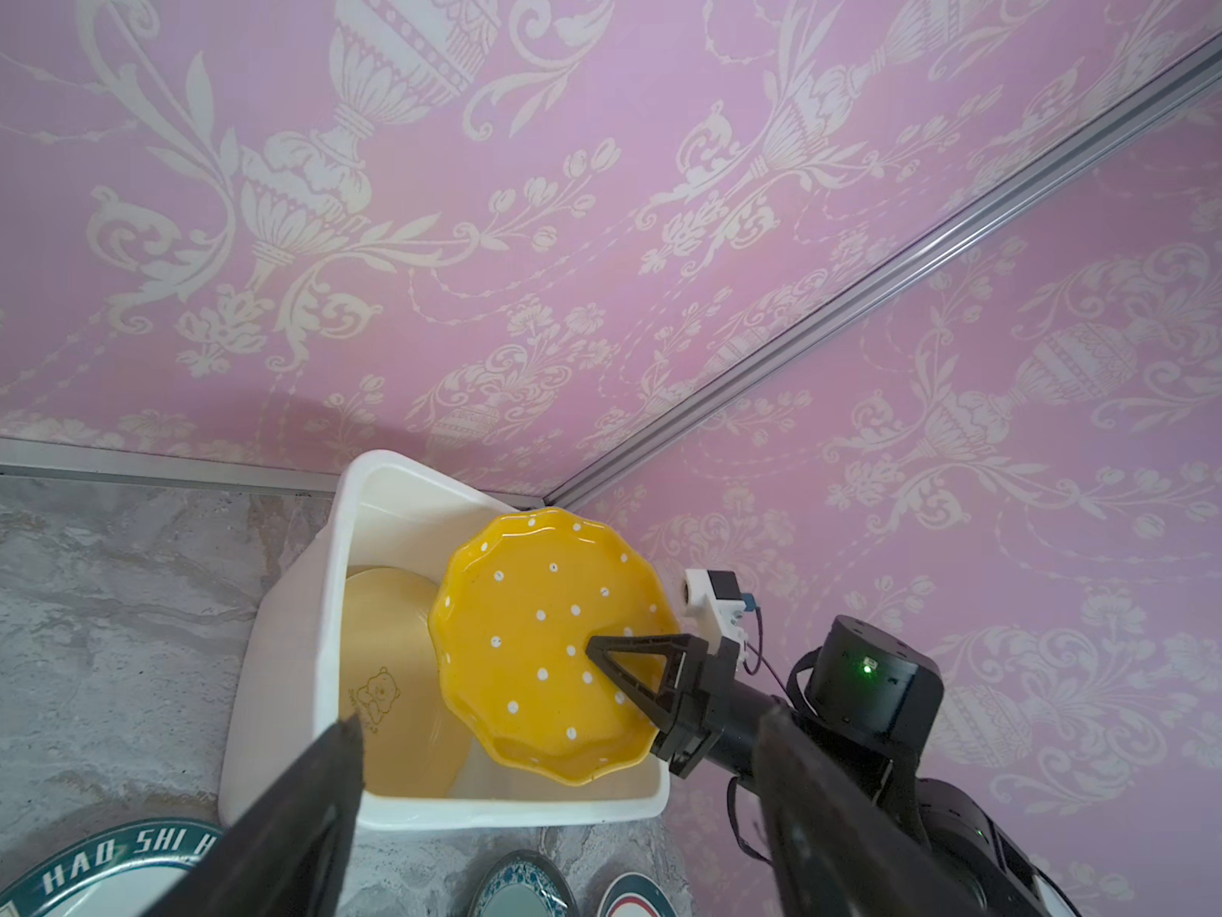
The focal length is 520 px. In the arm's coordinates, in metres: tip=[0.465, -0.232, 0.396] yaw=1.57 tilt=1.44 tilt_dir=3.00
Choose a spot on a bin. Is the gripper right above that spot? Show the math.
Bin: at (506, 808)
Going straight down, the gripper lands: below the image
Offset right in the image ≈ 0.167 m
Offset up in the image ≈ 0.077 m
Image right, in the arm's axes = (cos(yaw), sin(yaw)) = (cos(1.57), sin(1.57)) = (0.001, 1.000)
Image up, in the arm's axes = (-sin(yaw), cos(yaw)) = (-1.000, 0.001)
Move = offset right × image right + offset up × image up = 0.167 × (0.001, 1.000) + 0.077 × (-1.000, 0.001) = (-0.077, 0.167) m
Target = tip + move = (0.465, -0.232) + (-0.077, 0.167) = (0.388, -0.065) m
Length of the move = √((-0.077)² + 0.167²) = 0.184 m
Lined up (within 0.02 m)? 0.184 ≥ 0.02, so no
